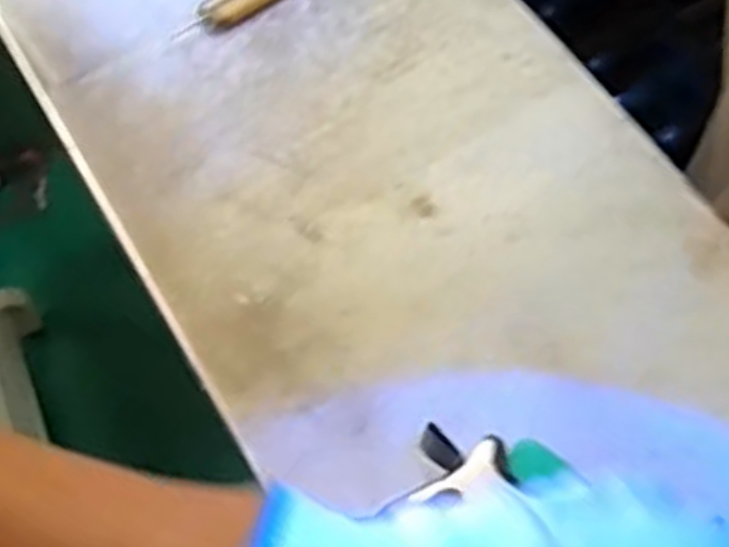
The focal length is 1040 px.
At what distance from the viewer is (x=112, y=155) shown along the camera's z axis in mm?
654

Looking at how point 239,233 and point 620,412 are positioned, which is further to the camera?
point 239,233

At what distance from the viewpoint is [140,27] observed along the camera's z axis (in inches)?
27.98

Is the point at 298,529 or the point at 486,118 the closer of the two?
the point at 298,529

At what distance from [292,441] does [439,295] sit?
0.369 ft

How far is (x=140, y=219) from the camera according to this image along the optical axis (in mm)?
630

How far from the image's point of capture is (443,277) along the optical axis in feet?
1.90

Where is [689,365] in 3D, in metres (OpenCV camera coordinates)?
(0.171, 0.049, 0.539)

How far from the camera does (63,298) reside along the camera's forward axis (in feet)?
4.94

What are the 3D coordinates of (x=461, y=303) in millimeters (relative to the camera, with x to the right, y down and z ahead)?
(53, 16, 568)

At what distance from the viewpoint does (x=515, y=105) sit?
651 mm

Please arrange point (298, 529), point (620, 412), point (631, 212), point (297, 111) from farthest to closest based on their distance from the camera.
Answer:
1. point (297, 111)
2. point (631, 212)
3. point (620, 412)
4. point (298, 529)

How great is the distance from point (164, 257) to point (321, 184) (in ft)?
0.33

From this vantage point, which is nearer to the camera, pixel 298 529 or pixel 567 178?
pixel 298 529

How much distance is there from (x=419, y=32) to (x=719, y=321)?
0.28 metres

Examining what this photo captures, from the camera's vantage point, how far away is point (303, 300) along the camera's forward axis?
1.922ft

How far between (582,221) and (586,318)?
0.06m

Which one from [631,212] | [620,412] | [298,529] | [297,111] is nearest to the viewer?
[298,529]

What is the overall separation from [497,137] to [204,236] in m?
0.18

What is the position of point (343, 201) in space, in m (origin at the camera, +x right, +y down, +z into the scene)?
(-0.012, -0.042, 0.618)

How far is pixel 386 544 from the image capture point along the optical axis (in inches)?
13.72

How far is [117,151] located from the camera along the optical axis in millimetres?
656

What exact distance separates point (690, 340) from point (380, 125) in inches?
9.10
